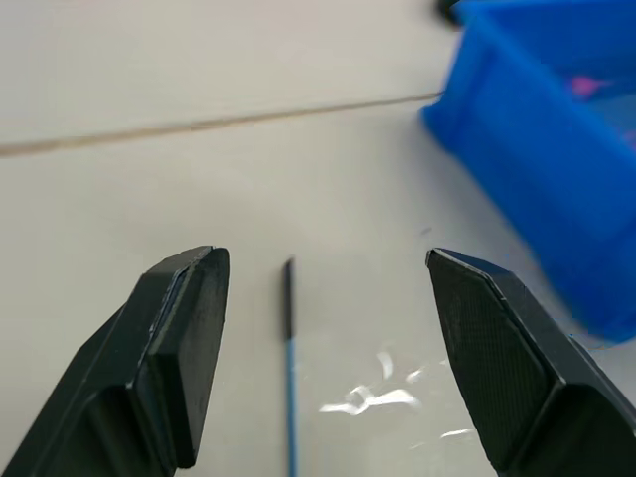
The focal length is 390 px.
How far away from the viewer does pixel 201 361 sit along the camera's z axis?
7.1cm

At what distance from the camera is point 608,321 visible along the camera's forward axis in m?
0.177

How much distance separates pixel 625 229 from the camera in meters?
0.156

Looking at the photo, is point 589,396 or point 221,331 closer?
point 589,396

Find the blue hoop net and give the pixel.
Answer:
(288,357)

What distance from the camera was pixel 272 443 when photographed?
136 mm

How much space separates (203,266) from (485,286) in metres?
0.053

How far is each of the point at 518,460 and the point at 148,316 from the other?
6.4cm

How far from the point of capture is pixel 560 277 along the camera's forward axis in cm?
19.3

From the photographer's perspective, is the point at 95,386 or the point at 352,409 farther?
the point at 352,409

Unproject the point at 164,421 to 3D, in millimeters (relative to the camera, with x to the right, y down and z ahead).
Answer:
(-23, 29, 61)

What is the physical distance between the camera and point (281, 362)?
0.156m

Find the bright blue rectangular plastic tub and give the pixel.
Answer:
(556, 190)

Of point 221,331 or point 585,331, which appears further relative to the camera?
point 585,331

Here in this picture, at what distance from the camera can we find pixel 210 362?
0.077m

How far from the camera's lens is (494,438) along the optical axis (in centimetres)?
6.8

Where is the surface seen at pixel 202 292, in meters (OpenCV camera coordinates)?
(-0.020, 0.011, 0.072)

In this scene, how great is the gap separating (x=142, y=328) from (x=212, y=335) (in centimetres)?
2.1

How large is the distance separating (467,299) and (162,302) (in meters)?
0.057
